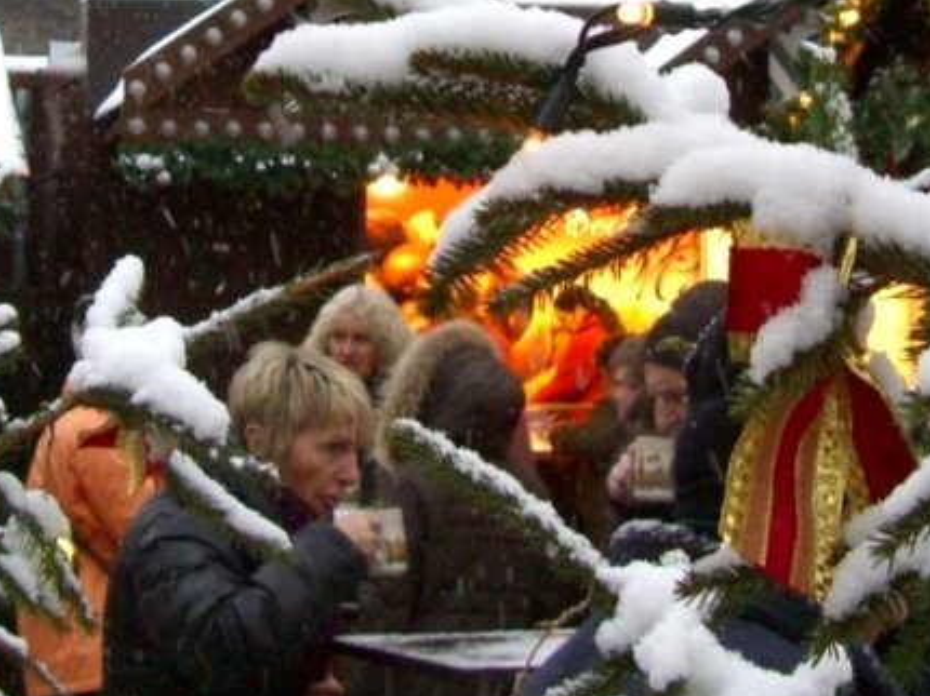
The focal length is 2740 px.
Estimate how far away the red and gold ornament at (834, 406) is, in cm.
178.8
